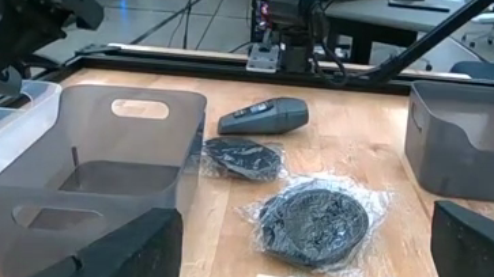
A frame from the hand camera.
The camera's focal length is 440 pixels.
Left or right: which way must the jaws travel to line up with the small dark bottle at pixel (264, 117)?

left

The small dark bottle at pixel (264, 117) — depth? Use cm. Roughly is fine. Digits only.

56

